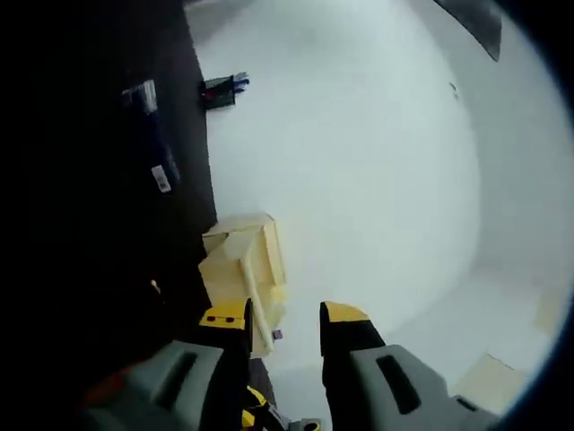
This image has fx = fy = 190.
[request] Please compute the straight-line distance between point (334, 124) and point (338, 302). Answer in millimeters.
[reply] Around 574 millimeters
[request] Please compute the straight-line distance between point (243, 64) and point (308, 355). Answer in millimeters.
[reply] Around 1039 millimeters
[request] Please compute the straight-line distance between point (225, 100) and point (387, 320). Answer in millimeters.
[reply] Around 960 millimeters
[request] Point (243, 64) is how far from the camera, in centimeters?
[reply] Around 45.9 centimeters
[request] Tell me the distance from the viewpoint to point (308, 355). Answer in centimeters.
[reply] Around 56.3 centimeters
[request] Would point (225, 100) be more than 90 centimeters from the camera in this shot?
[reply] No
